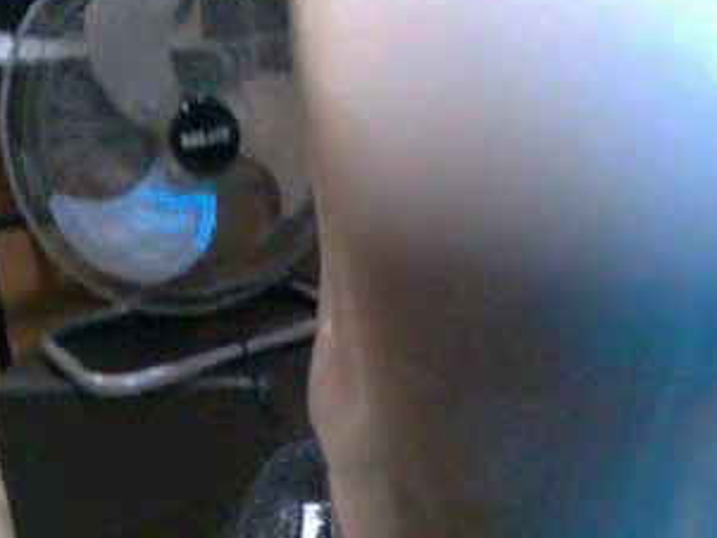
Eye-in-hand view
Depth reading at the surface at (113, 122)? ~1.053 m
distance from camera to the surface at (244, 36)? ~1.116 m
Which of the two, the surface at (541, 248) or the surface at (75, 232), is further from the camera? the surface at (75, 232)
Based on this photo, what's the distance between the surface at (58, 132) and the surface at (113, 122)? ~0.057 m
